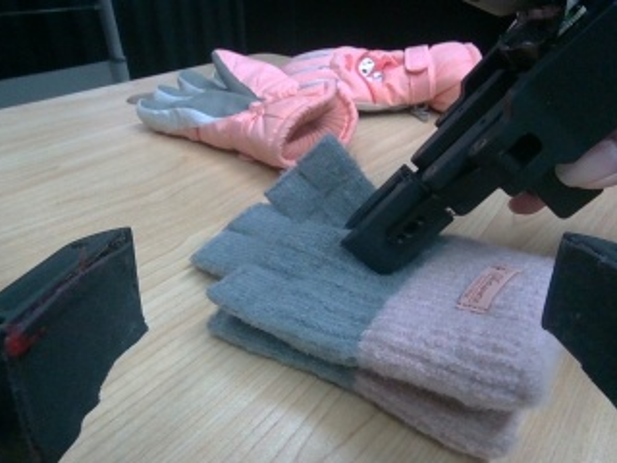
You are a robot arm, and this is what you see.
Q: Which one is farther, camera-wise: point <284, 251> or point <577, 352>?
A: Point <284, 251>.
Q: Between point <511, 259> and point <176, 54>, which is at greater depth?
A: Point <176, 54>.
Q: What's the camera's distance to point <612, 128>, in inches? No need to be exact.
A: Approx. 5 inches.
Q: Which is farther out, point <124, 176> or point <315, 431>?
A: Point <124, 176>.
